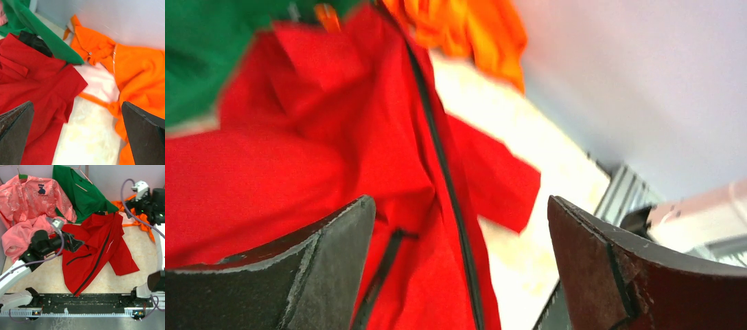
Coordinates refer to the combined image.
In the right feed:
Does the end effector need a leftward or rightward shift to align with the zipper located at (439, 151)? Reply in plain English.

The side of the gripper that the zipper located at (439, 151) is on is the left.

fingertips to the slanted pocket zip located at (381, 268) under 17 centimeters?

No

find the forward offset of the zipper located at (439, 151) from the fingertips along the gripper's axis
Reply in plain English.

In the pointing direction, the distance still to close between the jaws and the zipper located at (439, 151) is 17.8 centimeters.

